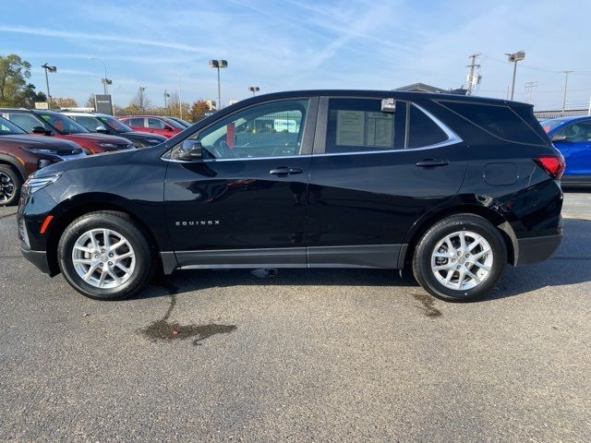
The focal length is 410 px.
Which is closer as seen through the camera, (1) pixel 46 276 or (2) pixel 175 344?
(2) pixel 175 344

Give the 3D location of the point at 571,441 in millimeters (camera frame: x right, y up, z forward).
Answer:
(1368, -1093, 2041)

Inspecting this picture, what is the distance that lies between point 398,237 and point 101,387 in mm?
2488

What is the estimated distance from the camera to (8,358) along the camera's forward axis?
273 cm

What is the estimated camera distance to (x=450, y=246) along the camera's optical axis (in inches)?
141

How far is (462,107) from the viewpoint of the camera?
11.9 ft

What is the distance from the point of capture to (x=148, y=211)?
3459mm

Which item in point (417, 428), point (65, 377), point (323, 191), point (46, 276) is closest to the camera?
point (417, 428)

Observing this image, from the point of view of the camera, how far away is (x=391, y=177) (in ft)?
11.3

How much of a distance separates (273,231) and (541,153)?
2.40m

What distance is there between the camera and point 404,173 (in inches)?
136

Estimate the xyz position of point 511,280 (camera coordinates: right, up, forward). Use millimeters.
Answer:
(2173, -591, 4145)

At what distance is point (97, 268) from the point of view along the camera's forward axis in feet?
11.7

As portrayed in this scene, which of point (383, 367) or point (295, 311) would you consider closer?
point (383, 367)

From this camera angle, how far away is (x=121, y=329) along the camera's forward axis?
313 cm

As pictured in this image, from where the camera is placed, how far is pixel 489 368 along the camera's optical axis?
2660 mm

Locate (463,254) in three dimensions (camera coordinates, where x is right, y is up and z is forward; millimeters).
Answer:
(1462, -286, 3588)

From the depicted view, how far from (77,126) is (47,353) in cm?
954

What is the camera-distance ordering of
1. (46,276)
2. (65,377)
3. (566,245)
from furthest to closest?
(566,245) > (46,276) > (65,377)

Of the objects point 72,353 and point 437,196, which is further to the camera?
point 437,196

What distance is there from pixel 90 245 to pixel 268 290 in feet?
5.30

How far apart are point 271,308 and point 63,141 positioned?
6.60 meters

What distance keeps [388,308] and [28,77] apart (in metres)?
76.8
